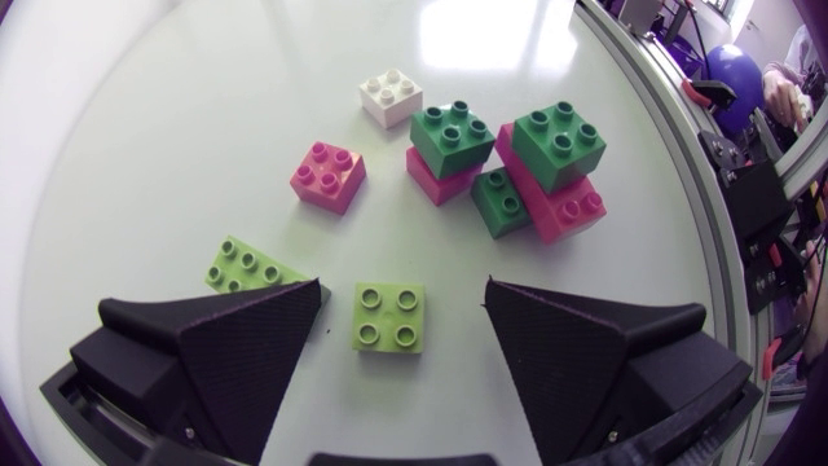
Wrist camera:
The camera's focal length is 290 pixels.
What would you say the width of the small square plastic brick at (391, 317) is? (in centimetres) 3.0
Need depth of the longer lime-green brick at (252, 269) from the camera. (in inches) 5.1
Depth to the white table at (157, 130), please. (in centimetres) 21.4
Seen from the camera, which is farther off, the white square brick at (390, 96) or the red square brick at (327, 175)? white square brick
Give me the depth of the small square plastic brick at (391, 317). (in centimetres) 12.0
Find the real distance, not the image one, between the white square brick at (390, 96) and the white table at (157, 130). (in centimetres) 24.3
